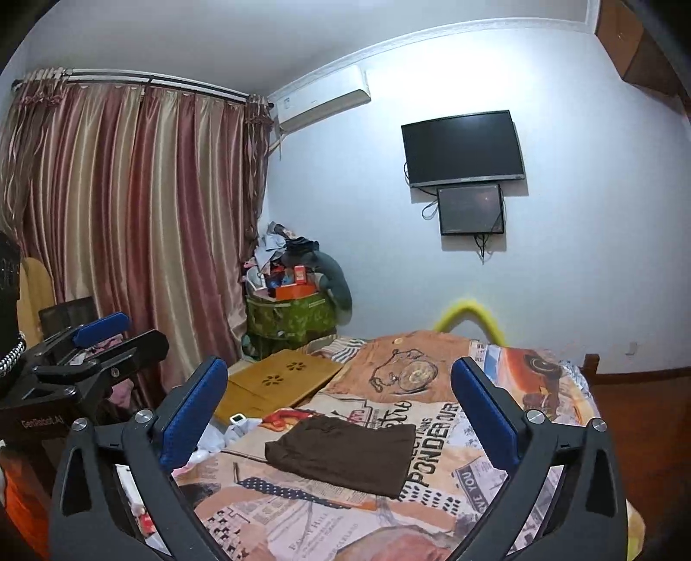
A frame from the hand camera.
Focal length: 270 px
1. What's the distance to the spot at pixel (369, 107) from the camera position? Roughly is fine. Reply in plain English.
The spot at pixel (369, 107) is at a depth of 1.6 m.
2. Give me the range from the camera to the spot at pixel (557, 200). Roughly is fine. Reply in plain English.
Looking through the camera, the spot at pixel (557, 200) is about 1.1 m away.
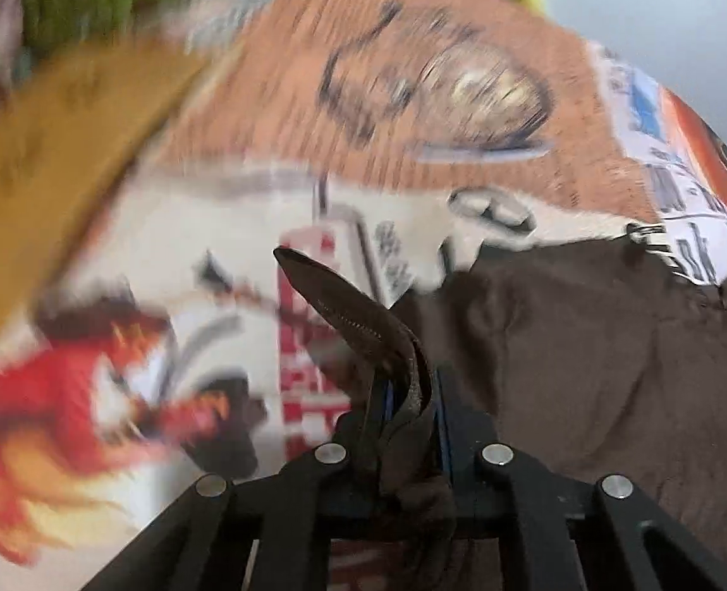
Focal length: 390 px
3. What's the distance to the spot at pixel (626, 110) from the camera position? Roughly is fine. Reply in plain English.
The spot at pixel (626, 110) is at a depth of 0.3 m.
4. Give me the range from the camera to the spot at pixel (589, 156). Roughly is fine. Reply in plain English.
Looking through the camera, the spot at pixel (589, 156) is about 0.3 m away.
